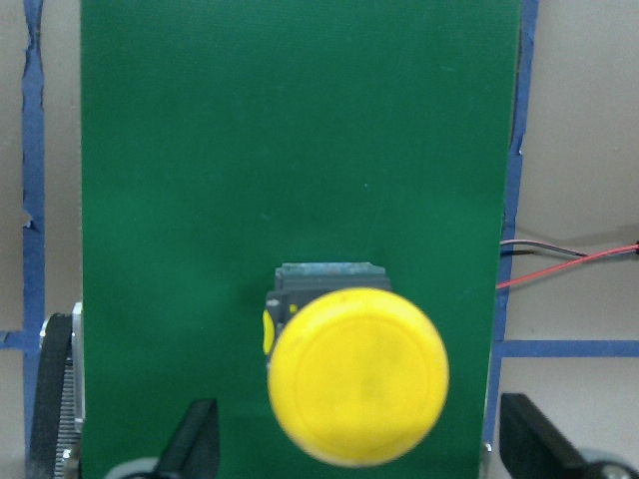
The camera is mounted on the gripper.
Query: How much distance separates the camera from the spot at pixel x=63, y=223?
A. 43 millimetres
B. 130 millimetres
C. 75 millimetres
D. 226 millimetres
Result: D
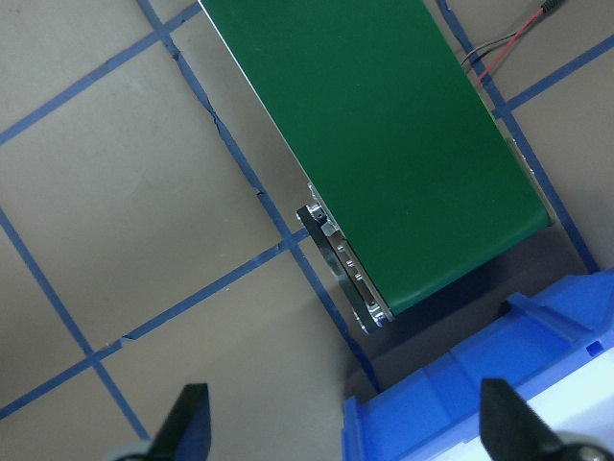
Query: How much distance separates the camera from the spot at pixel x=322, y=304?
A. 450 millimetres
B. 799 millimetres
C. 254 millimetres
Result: A
